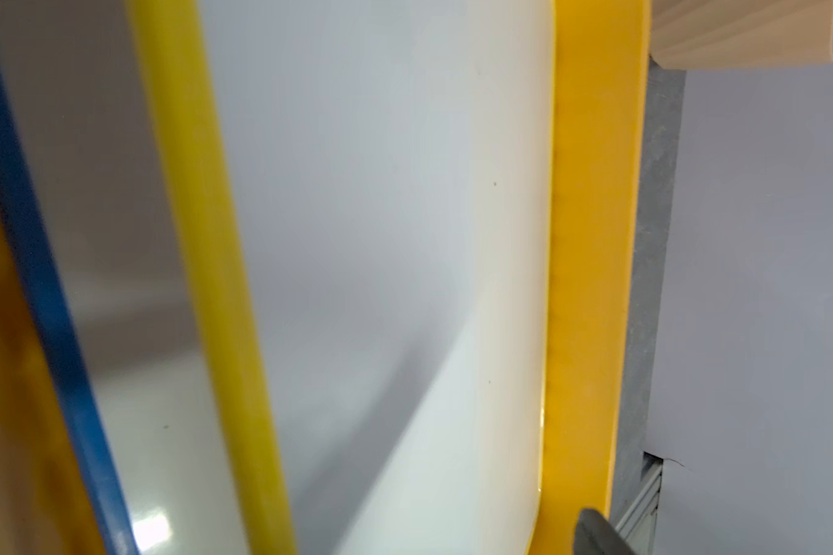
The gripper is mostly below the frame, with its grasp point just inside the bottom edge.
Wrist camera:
Input: The blue-edged whiteboard at 33,256 - right of the hand or not?
Output: no
Input: Please tell me if, in the camera image, the end effector must shift up or down to be aimed at the blue-edged whiteboard at 33,256.
Output: up
Input: How much reach is still needed along the approach axis to get level with the blue-edged whiteboard at 33,256? (Unit: centimetres) A rough figure will do. Number only.
Output: 4
